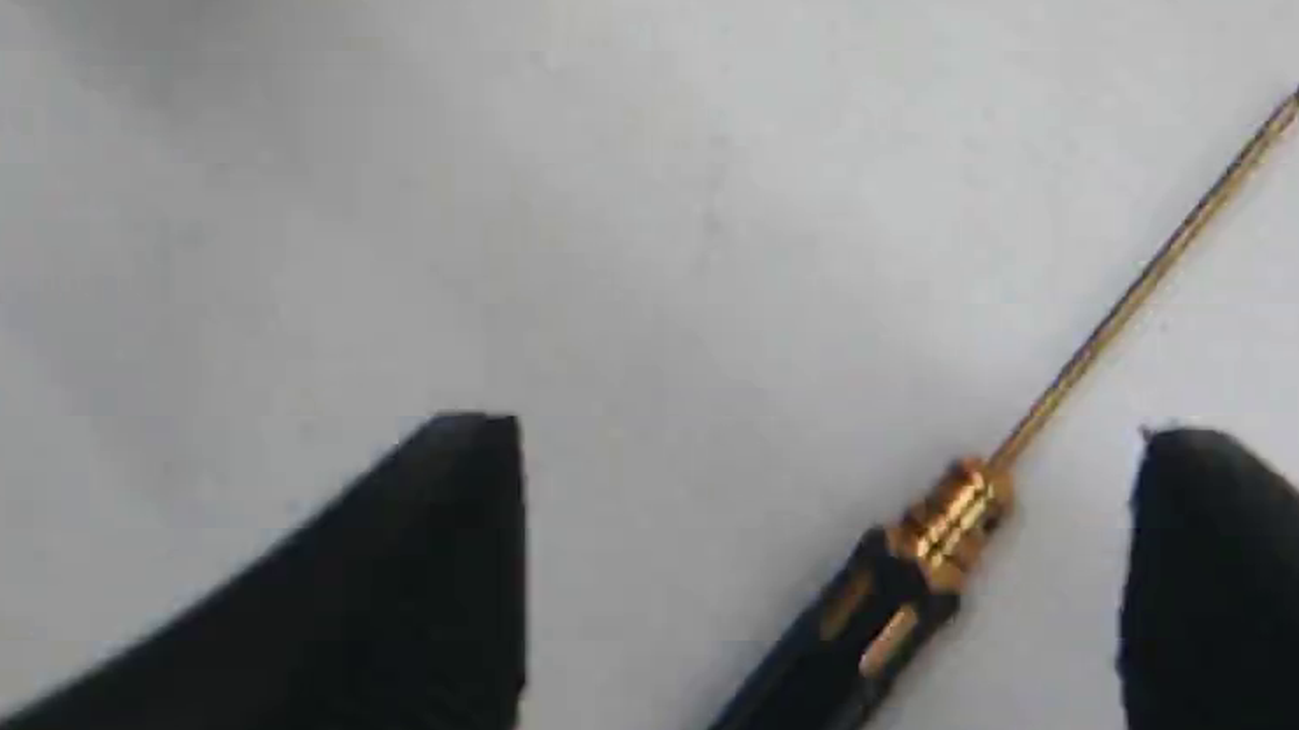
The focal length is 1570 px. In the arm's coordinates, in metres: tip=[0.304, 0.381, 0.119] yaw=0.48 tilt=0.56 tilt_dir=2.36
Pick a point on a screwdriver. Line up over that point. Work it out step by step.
Screwdriver: at (882, 622)
Spot straight below the gripper: (963, 489)
Error right in the picture ≈ -0.012 m
Error up in the picture ≈ -0.021 m
Picture right, in the arm's axes = (cos(yaw), sin(yaw)) = (cos(0.48), sin(0.48)) = (0.887, 0.462)
Picture up, in the arm's axes = (-sin(yaw), cos(yaw)) = (-0.462, 0.887)
Move = error right · picture right + error up · picture up = -0.012 · (0.887, 0.462) + (-0.021) · (-0.462, 0.887) = (-0.001, -0.024) m
Target = tip + move = (0.304, 0.381) + (-0.001, -0.024) = (0.303, 0.357) m
Length of the move = √((-0.001)² + (-0.024)²) = 0.024 m
Already lined up (within 0.02 m)? 0.024 ≥ 0.02, so no
